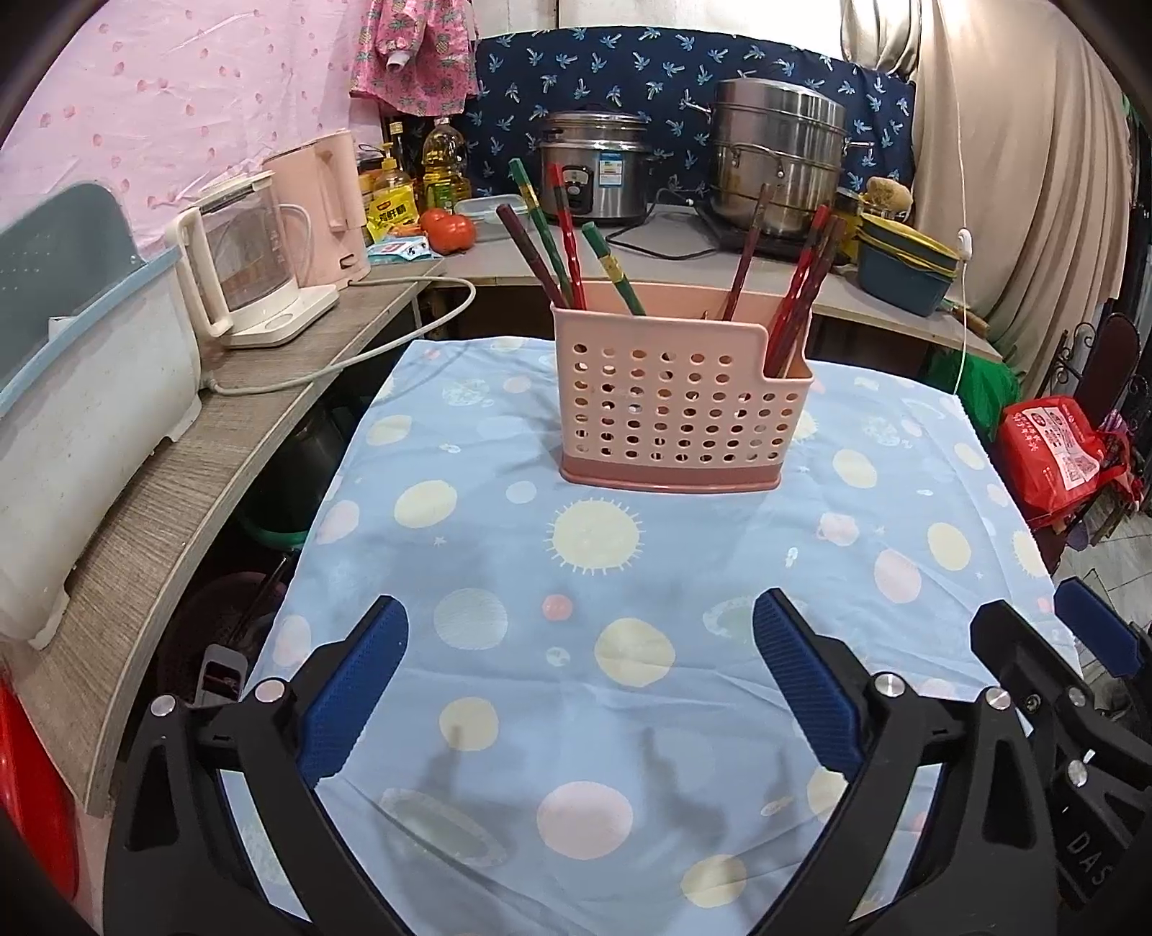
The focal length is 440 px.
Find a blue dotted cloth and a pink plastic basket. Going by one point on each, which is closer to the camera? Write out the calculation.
Blue dotted cloth: at (582, 749), depth ≈ 20.6 cm
Pink plastic basket: at (669, 401), depth ≈ 29.3 cm
Comparison: 20.6 < 29.3
Answer: blue dotted cloth
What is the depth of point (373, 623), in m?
0.086
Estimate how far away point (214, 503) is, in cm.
25.6
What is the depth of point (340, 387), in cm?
59.9
